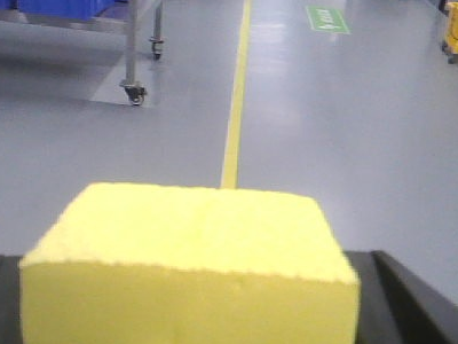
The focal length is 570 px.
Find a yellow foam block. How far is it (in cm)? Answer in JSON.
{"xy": [186, 310], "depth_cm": 7.8}
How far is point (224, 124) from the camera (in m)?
2.490
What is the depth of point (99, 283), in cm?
7.9
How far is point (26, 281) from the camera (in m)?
0.080
